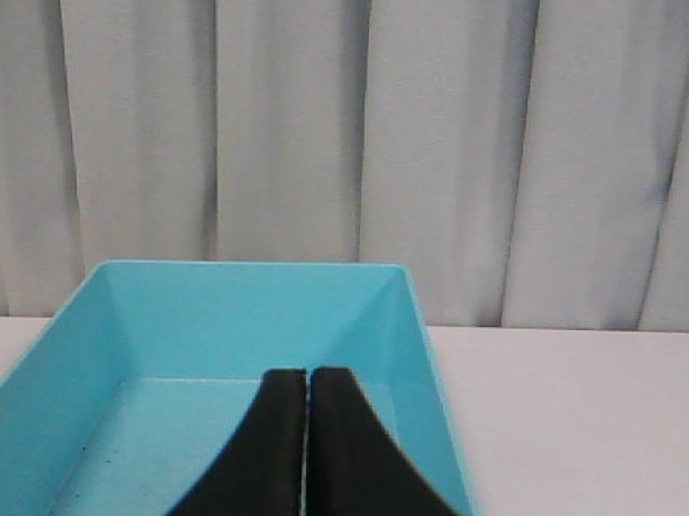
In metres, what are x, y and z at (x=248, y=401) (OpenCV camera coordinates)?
(-0.073, 0.109, 0.574)

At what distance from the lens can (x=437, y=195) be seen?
64.6 centimetres

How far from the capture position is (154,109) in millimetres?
622

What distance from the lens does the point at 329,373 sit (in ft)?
0.367

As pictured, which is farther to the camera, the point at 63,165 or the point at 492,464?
the point at 63,165

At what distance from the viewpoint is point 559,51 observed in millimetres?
596

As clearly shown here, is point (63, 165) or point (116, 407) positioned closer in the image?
point (116, 407)

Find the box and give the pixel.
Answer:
[5,433]

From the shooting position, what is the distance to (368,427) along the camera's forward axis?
9.4cm

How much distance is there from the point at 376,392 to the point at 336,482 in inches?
20.38

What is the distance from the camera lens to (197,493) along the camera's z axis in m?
0.078

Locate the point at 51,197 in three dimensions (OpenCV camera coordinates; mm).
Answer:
(-260, -54, 661)

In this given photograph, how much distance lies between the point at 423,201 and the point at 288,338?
0.552 feet

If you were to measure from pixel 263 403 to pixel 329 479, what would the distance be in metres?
0.019

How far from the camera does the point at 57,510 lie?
0.450 metres

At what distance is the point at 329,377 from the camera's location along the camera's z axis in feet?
0.363

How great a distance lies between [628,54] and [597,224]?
14.5 cm

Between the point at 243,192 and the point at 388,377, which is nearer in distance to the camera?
the point at 388,377
